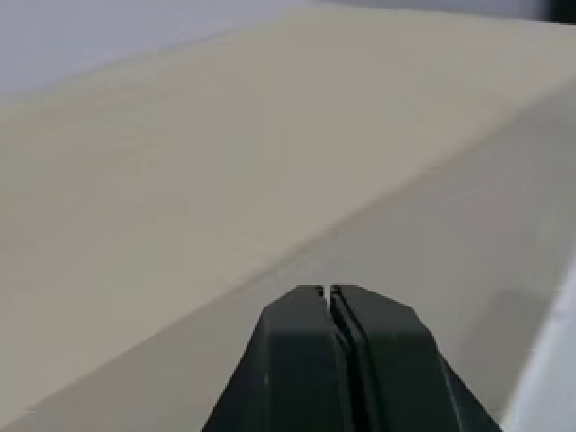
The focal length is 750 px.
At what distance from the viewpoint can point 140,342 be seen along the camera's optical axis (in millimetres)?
278

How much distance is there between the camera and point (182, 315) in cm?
29.4

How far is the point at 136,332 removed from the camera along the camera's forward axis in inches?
11.23

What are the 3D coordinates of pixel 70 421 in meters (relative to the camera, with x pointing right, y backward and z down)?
(-0.071, -0.238, 0.067)

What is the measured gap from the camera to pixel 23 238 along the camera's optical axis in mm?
368

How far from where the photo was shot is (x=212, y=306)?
0.986 feet

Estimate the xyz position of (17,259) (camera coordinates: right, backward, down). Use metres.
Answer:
(-0.127, -0.347, 0.020)

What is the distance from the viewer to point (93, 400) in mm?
247

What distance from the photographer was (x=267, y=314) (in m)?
0.079

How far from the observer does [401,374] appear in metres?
0.070

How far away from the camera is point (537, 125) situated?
0.471 metres

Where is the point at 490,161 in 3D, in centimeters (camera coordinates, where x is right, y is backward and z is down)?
(11.3, -42.4, -3.1)
